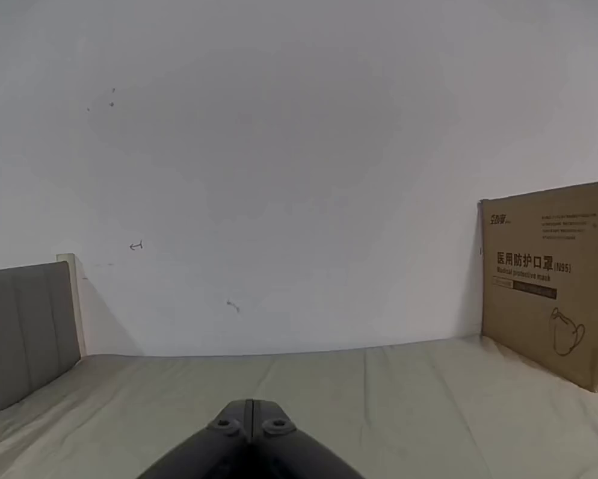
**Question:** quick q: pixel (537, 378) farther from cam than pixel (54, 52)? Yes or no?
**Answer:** No.

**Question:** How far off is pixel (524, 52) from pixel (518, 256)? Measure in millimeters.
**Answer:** 974 mm.

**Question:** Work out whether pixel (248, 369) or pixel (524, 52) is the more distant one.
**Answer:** Pixel (524, 52).

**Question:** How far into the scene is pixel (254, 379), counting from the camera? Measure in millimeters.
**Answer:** 888 mm.

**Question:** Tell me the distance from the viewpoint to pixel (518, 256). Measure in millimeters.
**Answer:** 969 mm.

